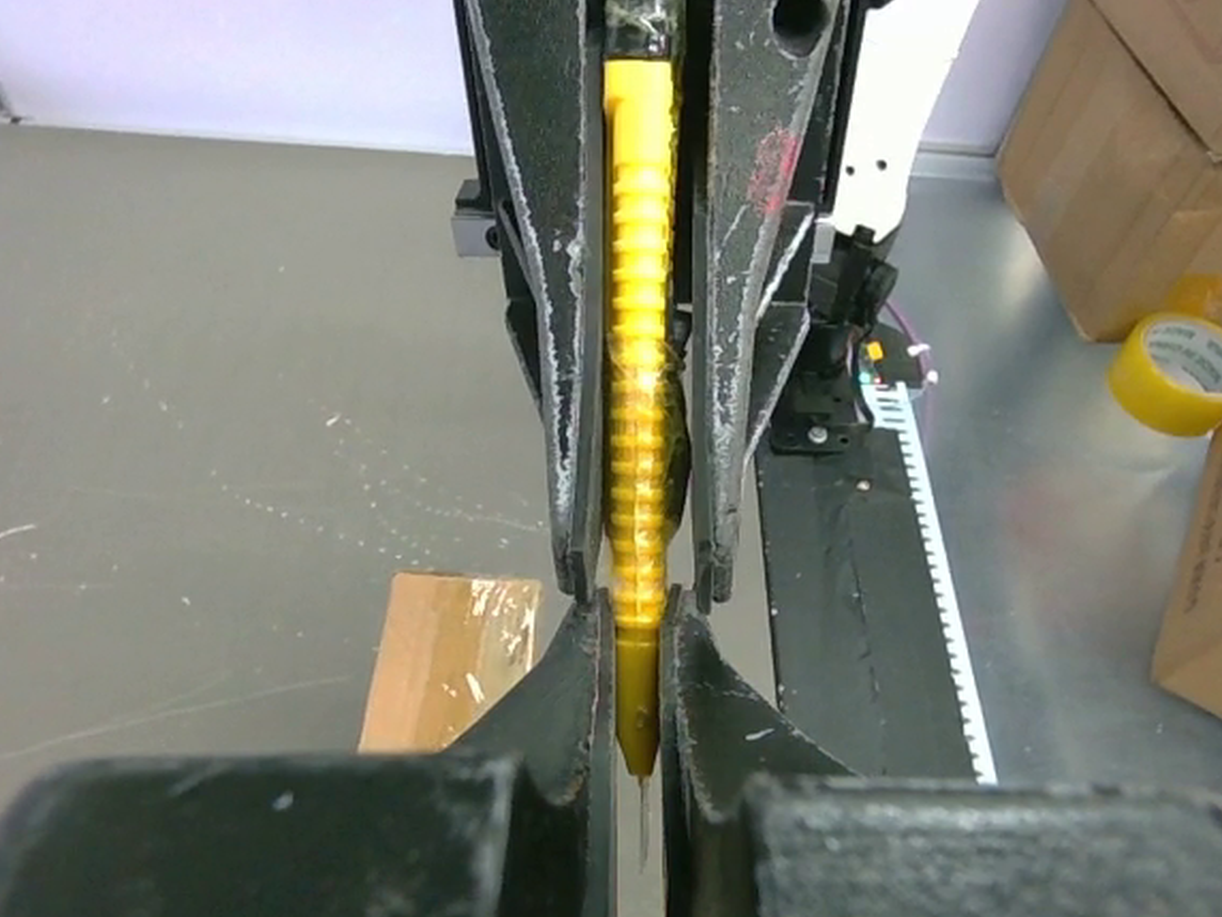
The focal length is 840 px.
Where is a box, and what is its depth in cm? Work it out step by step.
Pixel: (1146, 225)
Edge pixels: (1068, 308), (1199, 142)
Span in the image = sqrt((1199 - 1068)^2 + (308 - 142)^2) = 211 px
Actual span: about 17.2 cm
Depth = focal length * actual span / span in the image = 840 * 17.2 / 211 = 68.5 cm
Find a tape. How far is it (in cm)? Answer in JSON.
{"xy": [1184, 370], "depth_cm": 66.6}
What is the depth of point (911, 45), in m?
0.457
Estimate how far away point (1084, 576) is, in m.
0.589
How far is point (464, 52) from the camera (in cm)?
12.6
